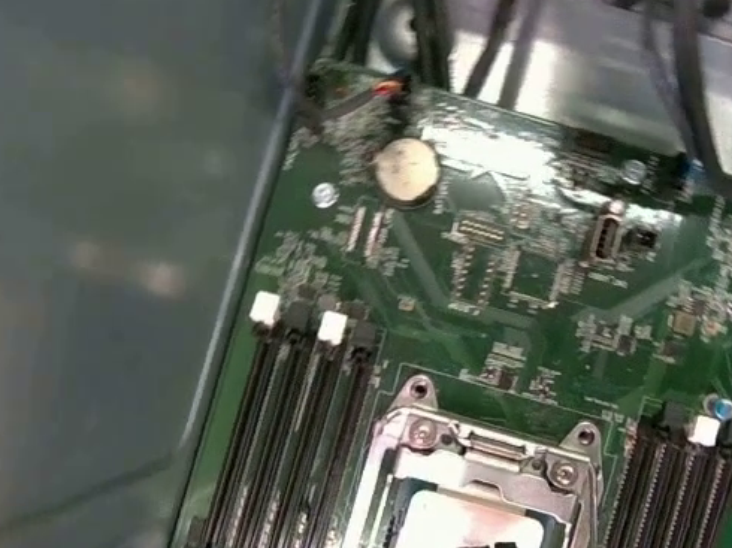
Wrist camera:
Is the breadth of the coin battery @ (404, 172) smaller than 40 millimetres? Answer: yes
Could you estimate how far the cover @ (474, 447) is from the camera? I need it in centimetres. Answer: about 18.5 centimetres
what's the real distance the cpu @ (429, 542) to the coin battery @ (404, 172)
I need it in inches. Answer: about 4.5 inches
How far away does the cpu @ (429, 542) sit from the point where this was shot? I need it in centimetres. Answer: about 18.2 centimetres
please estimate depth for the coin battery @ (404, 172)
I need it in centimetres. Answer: about 18.6 centimetres
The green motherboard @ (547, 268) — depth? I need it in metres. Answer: about 0.193 metres
